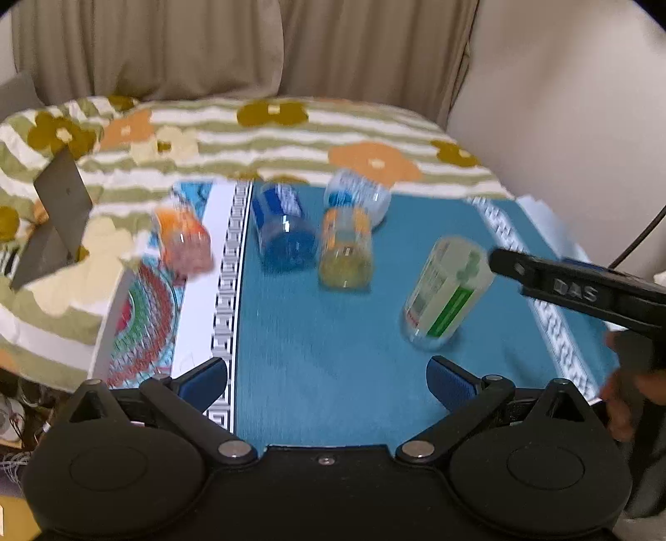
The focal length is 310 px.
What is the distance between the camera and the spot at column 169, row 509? 3.9 centimeters
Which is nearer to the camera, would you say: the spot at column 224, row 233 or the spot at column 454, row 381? the spot at column 454, row 381
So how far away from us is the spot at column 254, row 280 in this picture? 33.6 centimeters
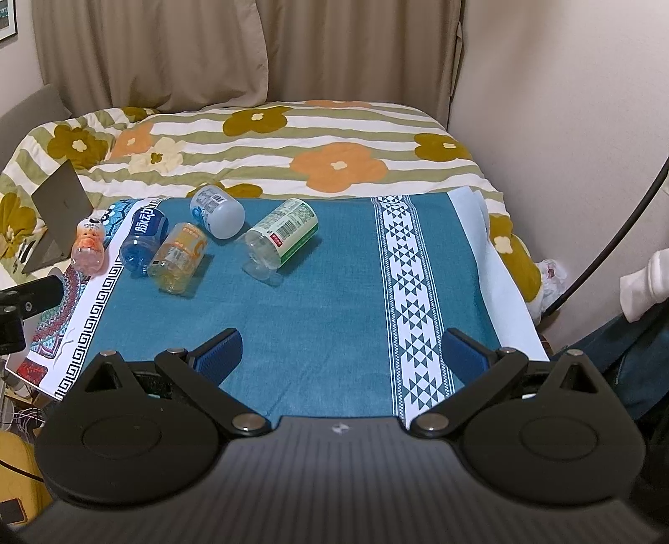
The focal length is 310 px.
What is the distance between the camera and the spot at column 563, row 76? 58.8 centimeters
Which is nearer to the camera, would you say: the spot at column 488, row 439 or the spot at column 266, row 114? the spot at column 488, row 439
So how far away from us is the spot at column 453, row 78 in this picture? 120.7 centimeters
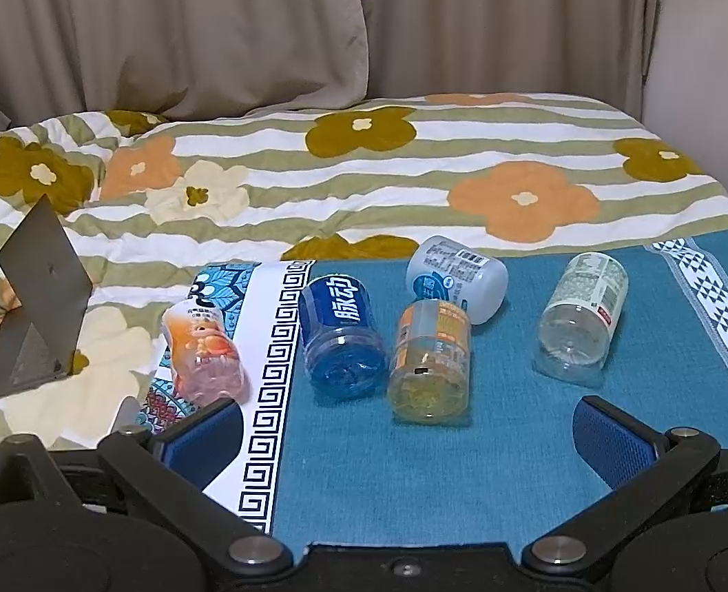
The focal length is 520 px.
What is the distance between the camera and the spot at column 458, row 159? 104.9 centimeters
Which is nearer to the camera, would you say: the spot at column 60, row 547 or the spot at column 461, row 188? the spot at column 60, row 547
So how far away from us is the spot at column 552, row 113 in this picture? 120.1 centimeters
